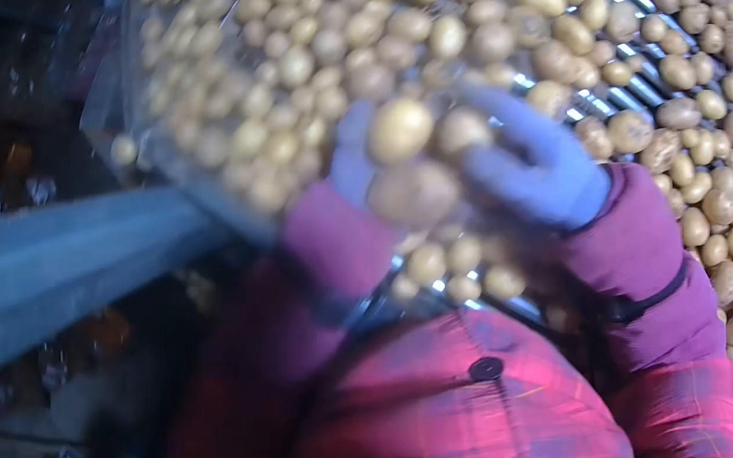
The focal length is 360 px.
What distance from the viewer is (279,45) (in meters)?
0.359

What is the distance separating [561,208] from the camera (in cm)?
21.5

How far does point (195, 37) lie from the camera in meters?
0.379

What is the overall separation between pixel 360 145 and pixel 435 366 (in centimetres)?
17.0

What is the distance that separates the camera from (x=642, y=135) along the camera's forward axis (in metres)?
0.288

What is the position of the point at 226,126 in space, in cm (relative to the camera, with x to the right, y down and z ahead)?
(-16.7, -11.5, 38.7)

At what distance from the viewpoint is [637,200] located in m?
0.183

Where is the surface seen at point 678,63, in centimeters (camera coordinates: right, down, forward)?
(36.2, -19.4, 27.0)

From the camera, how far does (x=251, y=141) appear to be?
15.10 inches

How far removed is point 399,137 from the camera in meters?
0.251

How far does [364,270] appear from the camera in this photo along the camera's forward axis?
0.958 feet

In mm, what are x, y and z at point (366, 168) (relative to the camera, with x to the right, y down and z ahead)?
(0, -47, 279)

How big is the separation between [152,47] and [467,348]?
20.22 inches

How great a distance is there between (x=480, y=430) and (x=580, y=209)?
0.516 feet

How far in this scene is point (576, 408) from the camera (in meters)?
0.159

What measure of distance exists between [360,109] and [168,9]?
0.358m
